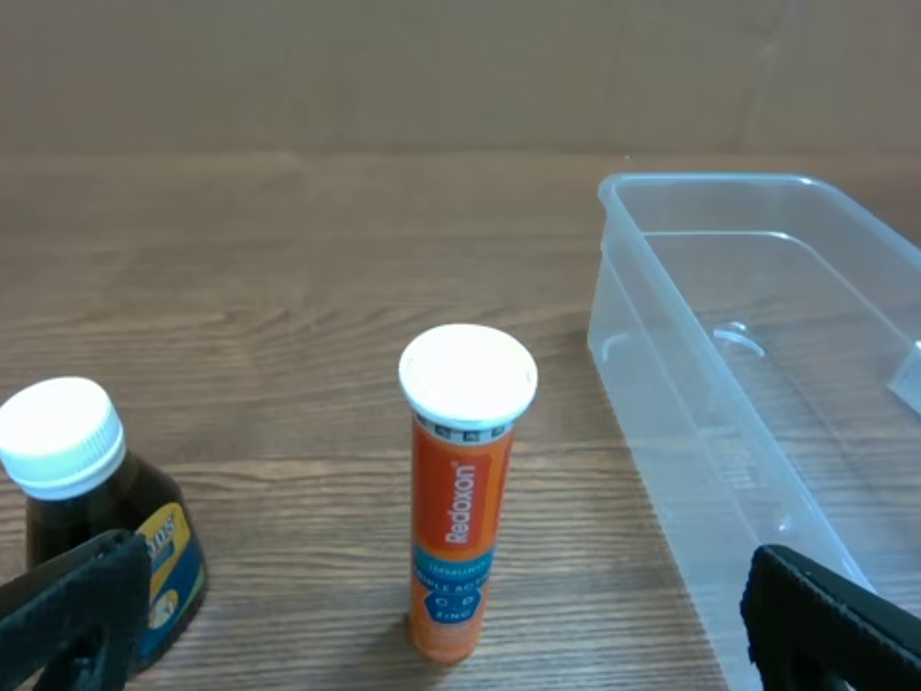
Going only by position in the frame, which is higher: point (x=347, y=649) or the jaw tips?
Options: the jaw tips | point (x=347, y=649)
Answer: the jaw tips
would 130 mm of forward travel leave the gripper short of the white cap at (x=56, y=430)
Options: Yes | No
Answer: No
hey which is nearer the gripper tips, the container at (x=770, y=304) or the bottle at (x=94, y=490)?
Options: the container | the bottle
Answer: the bottle
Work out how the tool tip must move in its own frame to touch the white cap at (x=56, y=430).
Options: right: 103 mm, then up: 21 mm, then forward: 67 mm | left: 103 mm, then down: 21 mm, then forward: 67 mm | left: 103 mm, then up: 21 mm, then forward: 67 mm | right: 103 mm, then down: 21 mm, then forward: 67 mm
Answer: left: 103 mm, then down: 21 mm, then forward: 67 mm
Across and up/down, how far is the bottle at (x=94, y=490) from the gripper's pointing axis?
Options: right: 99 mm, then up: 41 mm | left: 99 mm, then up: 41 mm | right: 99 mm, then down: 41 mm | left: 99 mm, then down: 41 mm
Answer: left: 99 mm, then down: 41 mm
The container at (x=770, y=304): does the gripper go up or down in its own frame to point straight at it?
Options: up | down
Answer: down
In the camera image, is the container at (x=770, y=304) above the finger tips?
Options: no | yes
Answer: yes
